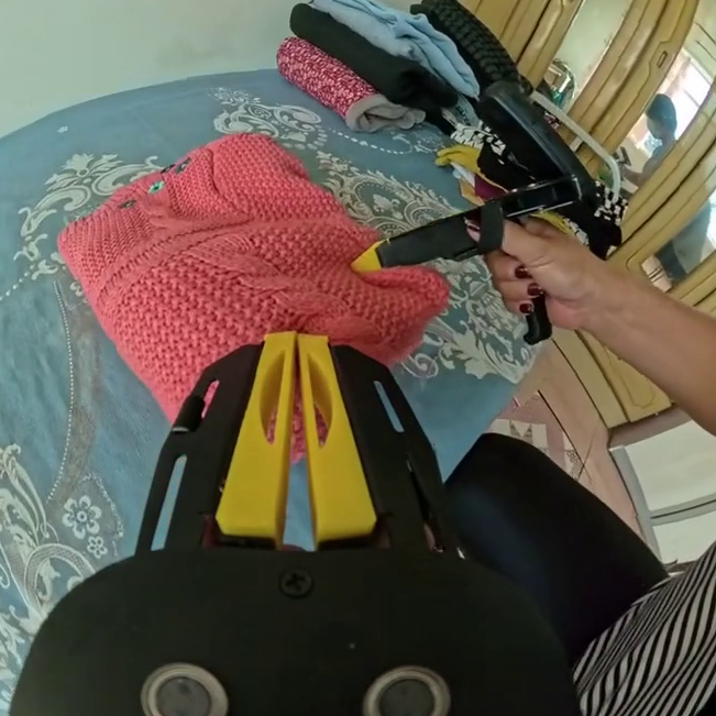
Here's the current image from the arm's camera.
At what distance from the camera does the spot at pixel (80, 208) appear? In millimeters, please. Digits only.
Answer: 294
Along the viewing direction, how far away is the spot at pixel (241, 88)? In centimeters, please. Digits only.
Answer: 56.5
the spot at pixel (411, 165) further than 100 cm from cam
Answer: no
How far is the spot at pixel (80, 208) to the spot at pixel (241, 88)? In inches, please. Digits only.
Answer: 22.0
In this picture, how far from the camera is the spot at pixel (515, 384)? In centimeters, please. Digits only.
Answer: 42.0
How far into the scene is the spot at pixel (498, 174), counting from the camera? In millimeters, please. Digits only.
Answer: 546
